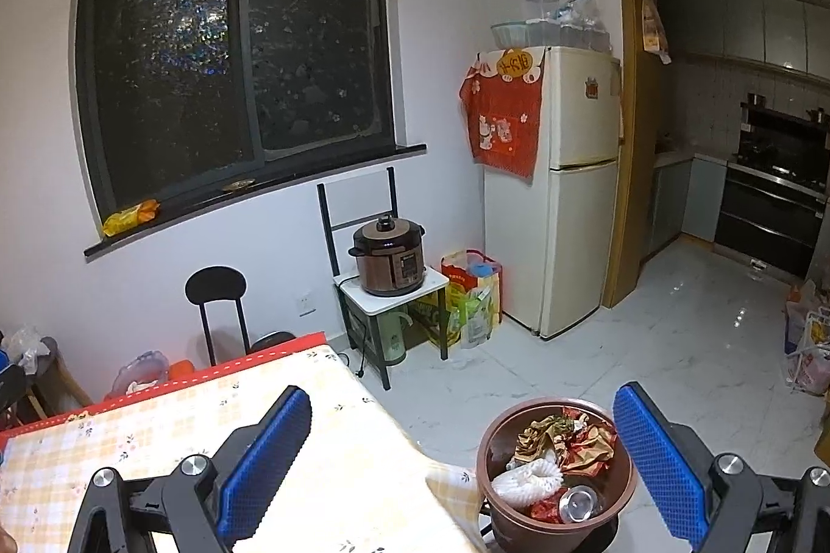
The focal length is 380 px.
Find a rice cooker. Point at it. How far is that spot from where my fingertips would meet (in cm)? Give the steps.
Where the fingertips would meet: pixel (463, 382), depth ≈ 12.9 cm
Rice cooker: pixel (389, 258), depth ≈ 135.3 cm
Forward = object depth − fingertip depth = 135.3 − 12.9 = 122.4 cm
Right of the fingertips ≈ -26.0 cm
Down from the fingertips ≈ -11.1 cm
Straight-line distance = √(forward² + right² + down²) = √(122.4² + (-26.0)² + (-11.1)²) = 125.6 cm
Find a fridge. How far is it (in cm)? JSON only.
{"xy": [578, 179], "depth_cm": 149.5}
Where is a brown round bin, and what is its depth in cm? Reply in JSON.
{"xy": [590, 529], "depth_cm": 40.6}
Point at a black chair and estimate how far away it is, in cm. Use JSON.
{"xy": [217, 284], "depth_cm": 102.1}
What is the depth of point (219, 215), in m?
1.22
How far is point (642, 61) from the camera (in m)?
1.43
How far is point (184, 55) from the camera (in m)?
0.96
